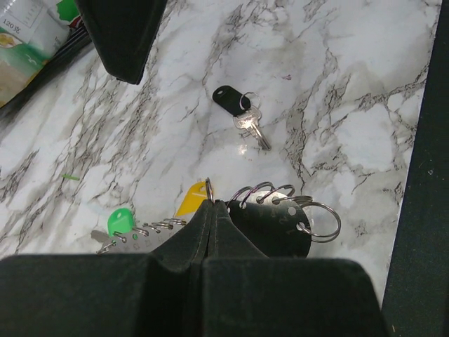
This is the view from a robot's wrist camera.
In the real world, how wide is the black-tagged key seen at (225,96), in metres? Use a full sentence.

To grasp the black-tagged key seen at (225,96), the gripper must open about 0.022 m.

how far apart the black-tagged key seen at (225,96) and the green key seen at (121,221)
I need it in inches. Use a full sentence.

The real-world distance between the black-tagged key seen at (225,96) and the green key seen at (121,221) is approximately 5.9 in.

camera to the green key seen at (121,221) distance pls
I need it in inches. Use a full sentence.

Relative to the camera, the green key seen at (121,221) sits at a depth of 9.1 in.

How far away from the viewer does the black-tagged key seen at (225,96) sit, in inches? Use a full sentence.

The distance between the lens and the black-tagged key seen at (225,96) is 10.5 in.

